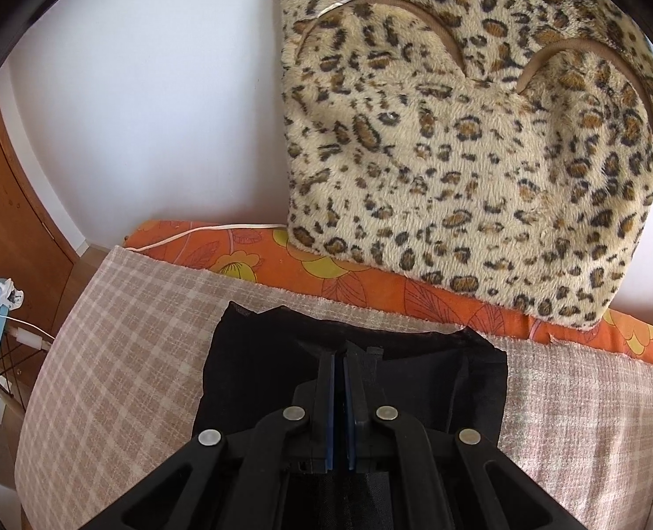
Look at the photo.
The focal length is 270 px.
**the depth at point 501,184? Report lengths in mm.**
Point 501,184 appears at a camera distance of 177 mm.

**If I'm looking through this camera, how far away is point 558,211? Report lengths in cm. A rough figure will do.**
Relative to the camera, point 558,211 sits at a depth of 16 cm.

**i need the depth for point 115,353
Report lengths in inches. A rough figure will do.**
Looking through the camera, point 115,353 is about 9 in away.

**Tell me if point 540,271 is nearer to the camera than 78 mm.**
No

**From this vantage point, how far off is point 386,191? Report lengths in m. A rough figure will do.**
From the viewpoint of this photo, point 386,191 is 0.23 m away.

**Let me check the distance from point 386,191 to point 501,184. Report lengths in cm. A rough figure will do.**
Between point 386,191 and point 501,184, the distance is 10 cm.

